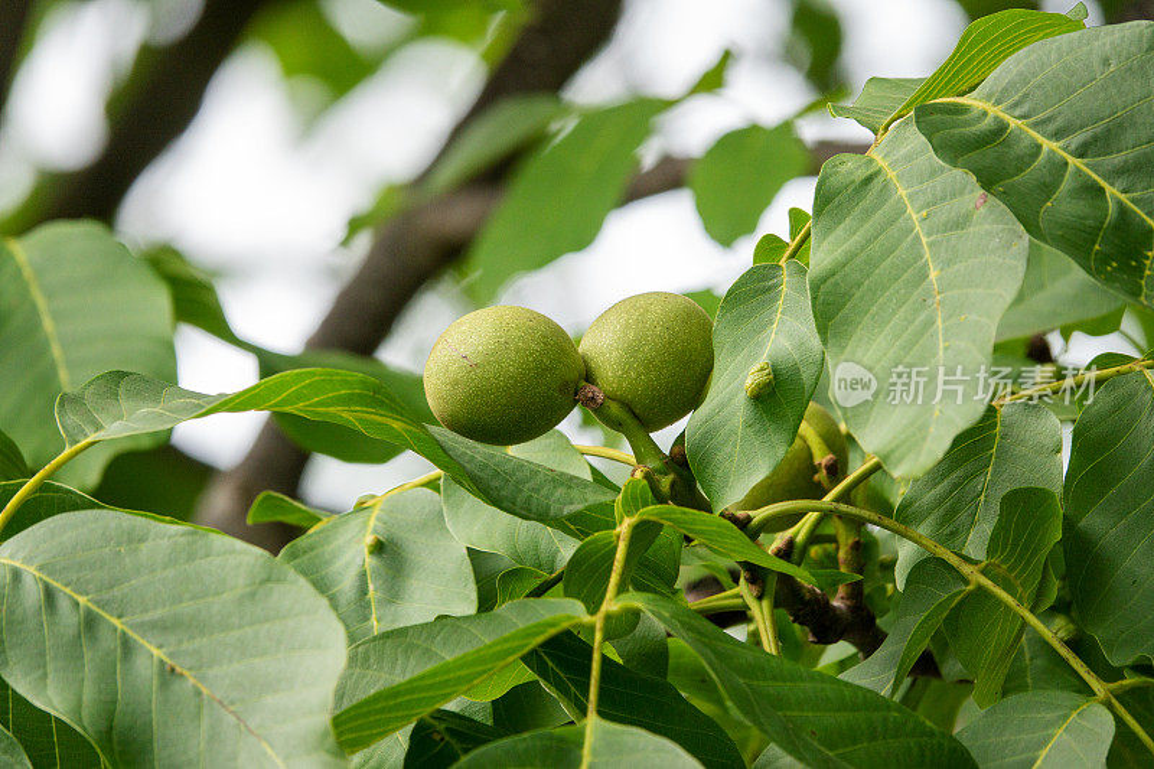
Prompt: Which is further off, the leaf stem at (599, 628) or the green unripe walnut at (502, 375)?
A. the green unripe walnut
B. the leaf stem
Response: A

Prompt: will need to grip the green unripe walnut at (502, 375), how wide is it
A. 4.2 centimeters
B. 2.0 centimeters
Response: A

